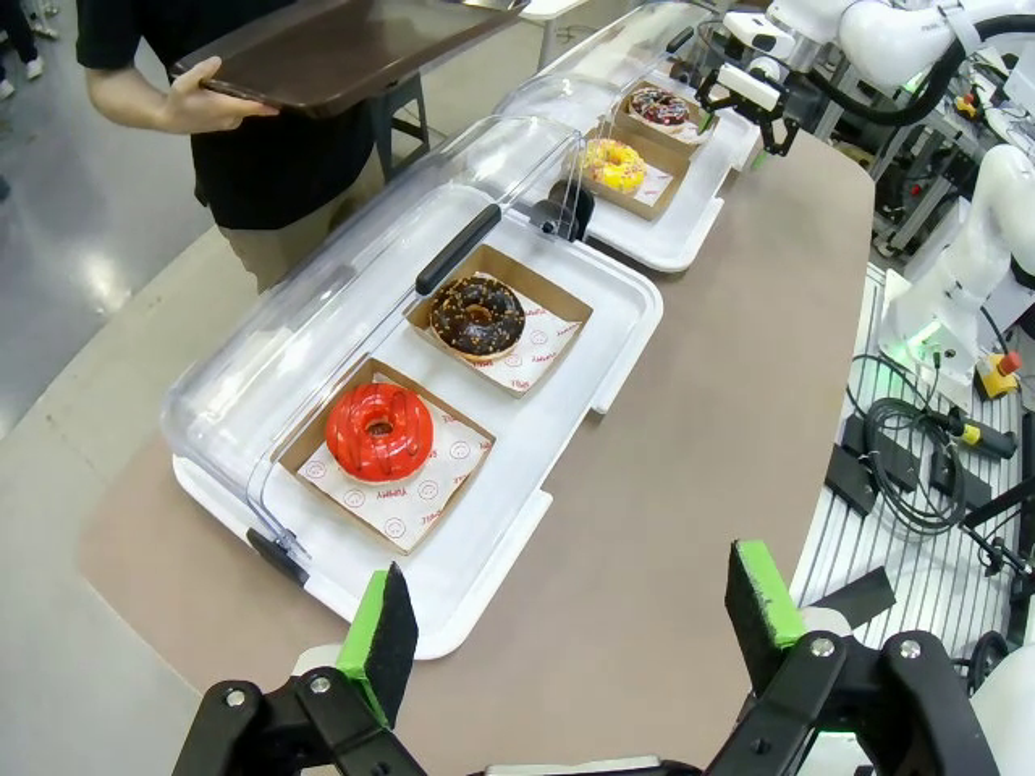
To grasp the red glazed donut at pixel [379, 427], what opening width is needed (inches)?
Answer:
3.6 inches
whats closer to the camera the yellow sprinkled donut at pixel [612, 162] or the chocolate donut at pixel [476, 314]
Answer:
the chocolate donut
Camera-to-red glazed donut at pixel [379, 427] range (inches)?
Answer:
19.5 inches
